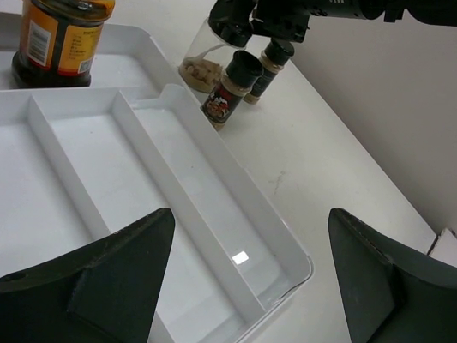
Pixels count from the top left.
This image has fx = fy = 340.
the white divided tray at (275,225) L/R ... right
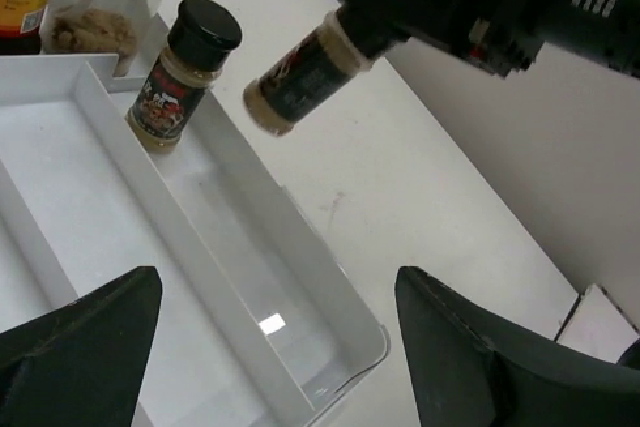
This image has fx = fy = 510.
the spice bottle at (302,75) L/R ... right
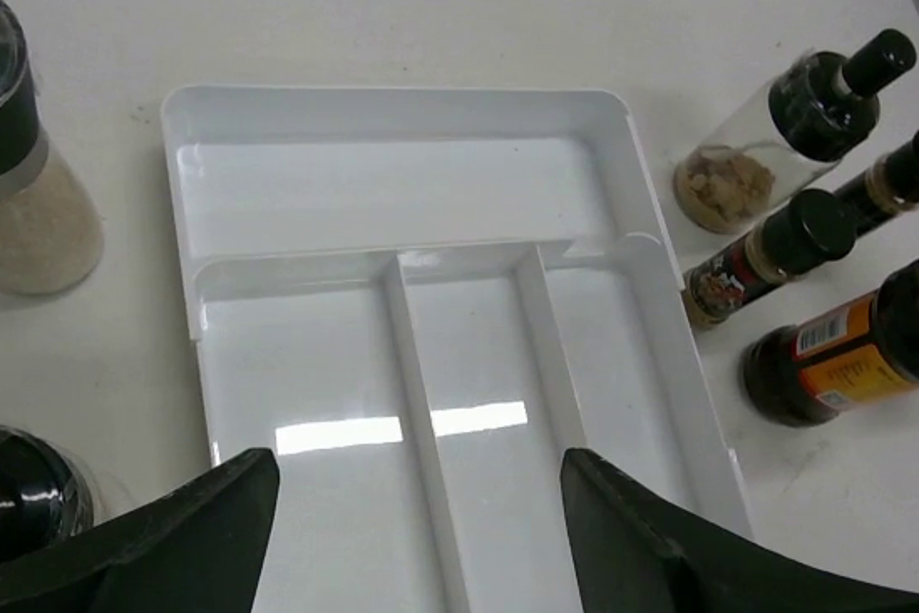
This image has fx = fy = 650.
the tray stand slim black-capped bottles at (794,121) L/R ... right
